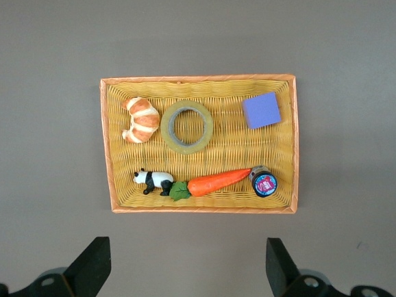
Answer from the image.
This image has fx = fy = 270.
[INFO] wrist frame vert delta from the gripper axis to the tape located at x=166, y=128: up 8.0 cm
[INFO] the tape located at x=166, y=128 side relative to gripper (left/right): left
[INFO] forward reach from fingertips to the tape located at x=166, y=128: 39.6 cm
